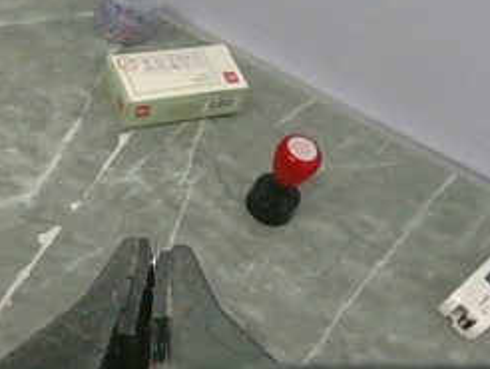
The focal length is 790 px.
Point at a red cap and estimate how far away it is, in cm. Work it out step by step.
Pixel: (299, 156)
Opposite edges: (297, 134), (297, 186)
Apparent size = 186 - 134 = 52 px
Physical size ≈ 3.9 cm
Depth = focal length × physical size / apparent size = 790 × 3.9 / 52 = 59.2 cm
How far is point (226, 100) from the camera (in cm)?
68.0
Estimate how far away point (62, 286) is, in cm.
54.5
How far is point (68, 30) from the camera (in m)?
0.714
